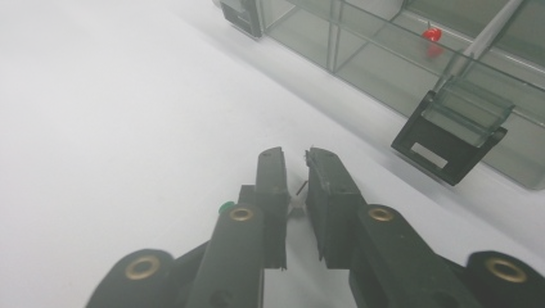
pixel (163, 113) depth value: 140 mm
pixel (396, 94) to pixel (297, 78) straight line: 49 mm
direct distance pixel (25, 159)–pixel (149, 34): 96 mm
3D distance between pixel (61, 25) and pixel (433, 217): 243 mm
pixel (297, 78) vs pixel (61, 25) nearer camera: Pixel (297, 78)
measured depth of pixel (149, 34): 171 mm
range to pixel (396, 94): 117 mm
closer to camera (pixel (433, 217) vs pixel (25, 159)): Pixel (433, 217)
